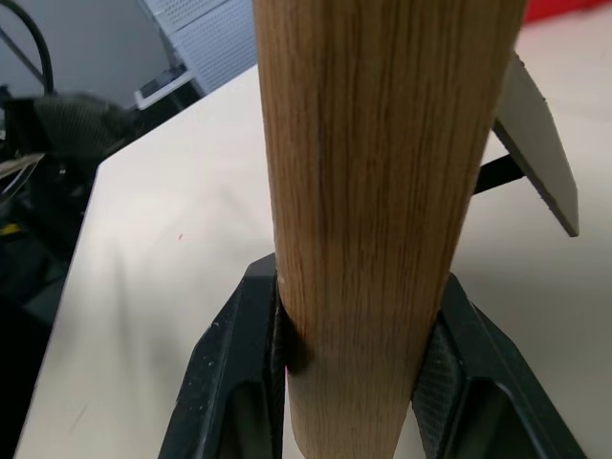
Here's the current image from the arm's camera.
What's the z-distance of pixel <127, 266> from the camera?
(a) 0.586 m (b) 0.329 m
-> b
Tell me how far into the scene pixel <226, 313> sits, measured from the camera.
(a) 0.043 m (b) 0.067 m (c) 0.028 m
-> b
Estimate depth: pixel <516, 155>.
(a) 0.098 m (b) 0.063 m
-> b
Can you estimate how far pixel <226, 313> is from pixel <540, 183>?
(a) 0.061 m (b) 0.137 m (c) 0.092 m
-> a
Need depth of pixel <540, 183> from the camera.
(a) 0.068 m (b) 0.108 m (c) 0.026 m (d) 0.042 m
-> a
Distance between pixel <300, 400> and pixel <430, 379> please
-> 0.030 m
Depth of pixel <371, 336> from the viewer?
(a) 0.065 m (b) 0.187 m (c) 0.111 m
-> a
